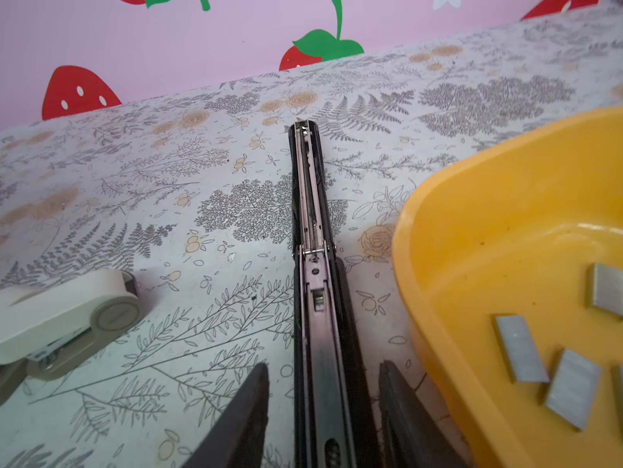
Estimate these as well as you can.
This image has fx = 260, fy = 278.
The distance from the staples @ <522, 348> to the black stapler @ <319, 303> is 0.093 m.
The camera is separated from the black stapler @ <319, 303> by 0.131 m.
Looking at the spot at <129, 107> and the spot at <506, 310>, what sits nearer the lens is the spot at <506, 310>.
The staples @ <522, 348> appear at a camera distance of 0.113 m.
Between the yellow tray @ <460, 194> and the spot at <15, 41>, the one lying at greater depth is the spot at <15, 41>.
The camera sees the spot at <163, 396> at a depth of 0.143 m.
The spot at <112, 444> has a depth from the camera of 0.134 m.
In this image, the depth of the spot at <468, 135> is roughly 0.226 m.
